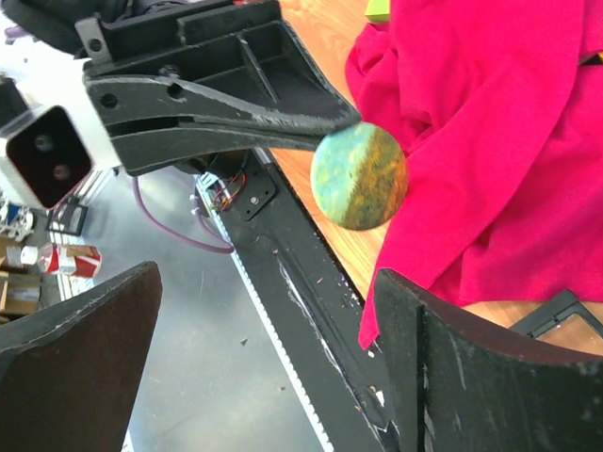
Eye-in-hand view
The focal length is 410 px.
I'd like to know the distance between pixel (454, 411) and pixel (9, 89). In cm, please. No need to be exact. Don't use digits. Twenty-two centimetres
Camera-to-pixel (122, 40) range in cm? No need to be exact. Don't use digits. Eighteen centimetres
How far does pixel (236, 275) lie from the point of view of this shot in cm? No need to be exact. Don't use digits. Fifty-seven centimetres
